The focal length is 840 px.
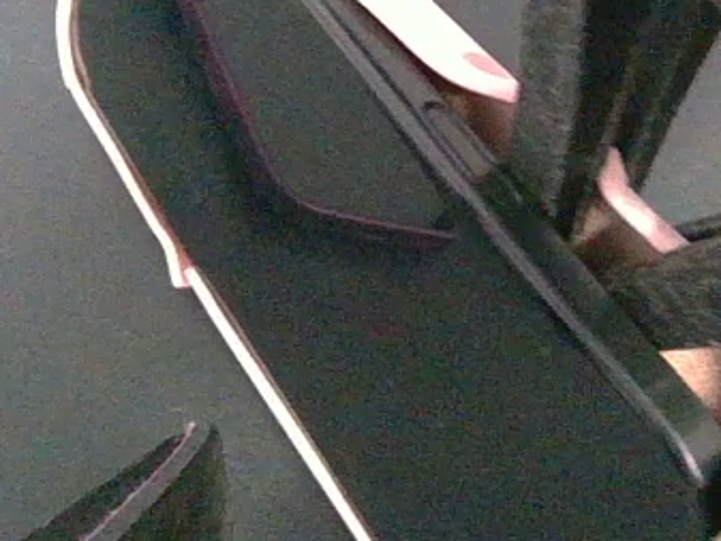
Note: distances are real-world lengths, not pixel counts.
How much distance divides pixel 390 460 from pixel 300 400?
0.022 meters

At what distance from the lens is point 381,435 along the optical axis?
0.413 ft

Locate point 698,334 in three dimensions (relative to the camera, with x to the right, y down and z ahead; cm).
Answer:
(3.5, 0.7, 8.5)

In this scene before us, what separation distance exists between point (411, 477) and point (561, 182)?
0.052 metres

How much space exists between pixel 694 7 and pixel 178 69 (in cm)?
8.4

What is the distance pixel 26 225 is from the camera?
7.01 inches

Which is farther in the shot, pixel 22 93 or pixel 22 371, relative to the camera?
pixel 22 93

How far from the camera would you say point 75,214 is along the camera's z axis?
17.8 cm

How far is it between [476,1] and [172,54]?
0.086 meters

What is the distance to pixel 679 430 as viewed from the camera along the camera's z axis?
8.4 centimetres

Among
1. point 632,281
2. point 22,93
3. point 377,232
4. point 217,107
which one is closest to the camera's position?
point 632,281

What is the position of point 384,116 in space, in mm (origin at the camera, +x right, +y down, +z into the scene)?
(3, -19, 104)

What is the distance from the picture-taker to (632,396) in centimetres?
8.7

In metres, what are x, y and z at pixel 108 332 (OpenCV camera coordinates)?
(-0.047, 0.011, 0.168)

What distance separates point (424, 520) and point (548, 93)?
67mm

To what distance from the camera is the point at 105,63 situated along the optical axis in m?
0.160

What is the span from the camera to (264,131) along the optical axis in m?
0.125

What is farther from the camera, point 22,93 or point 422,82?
point 22,93

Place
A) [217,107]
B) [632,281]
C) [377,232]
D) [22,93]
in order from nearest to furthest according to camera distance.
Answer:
[632,281] → [377,232] → [217,107] → [22,93]

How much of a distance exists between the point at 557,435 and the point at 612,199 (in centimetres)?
2.8

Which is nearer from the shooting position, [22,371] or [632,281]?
[632,281]

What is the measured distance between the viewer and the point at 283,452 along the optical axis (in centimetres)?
15.7

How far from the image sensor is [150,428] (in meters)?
0.161
